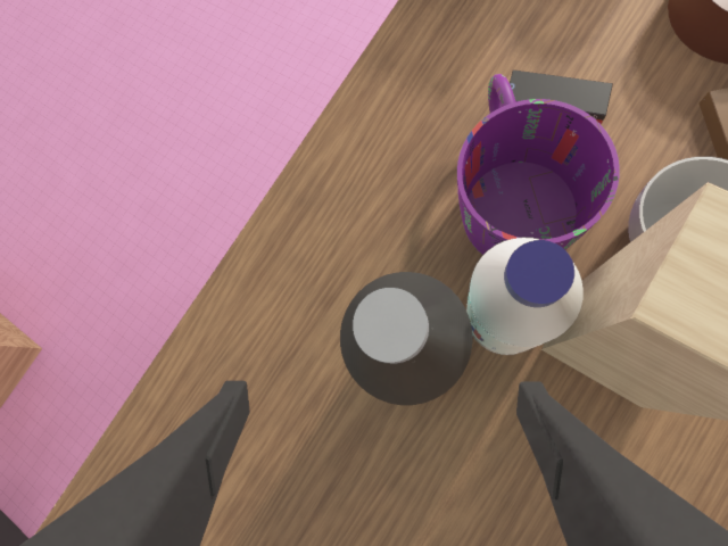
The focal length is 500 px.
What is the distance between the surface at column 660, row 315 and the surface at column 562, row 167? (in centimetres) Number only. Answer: 23.1
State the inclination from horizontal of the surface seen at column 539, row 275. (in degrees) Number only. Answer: 0
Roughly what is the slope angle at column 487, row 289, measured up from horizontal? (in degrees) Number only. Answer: 63
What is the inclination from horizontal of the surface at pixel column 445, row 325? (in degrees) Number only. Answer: 62
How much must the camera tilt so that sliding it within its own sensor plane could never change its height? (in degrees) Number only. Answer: 16
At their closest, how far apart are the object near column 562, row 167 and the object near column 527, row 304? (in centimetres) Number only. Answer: 0.4
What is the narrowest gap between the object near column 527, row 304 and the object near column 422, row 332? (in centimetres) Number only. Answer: 0.6
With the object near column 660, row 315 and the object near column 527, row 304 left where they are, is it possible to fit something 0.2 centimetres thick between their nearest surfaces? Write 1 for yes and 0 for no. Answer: 1
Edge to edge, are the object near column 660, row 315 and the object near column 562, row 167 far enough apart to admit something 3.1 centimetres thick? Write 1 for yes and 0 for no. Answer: 0
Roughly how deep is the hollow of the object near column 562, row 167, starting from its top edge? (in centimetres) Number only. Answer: 8.3
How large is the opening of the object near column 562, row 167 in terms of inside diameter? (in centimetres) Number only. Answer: 9.3
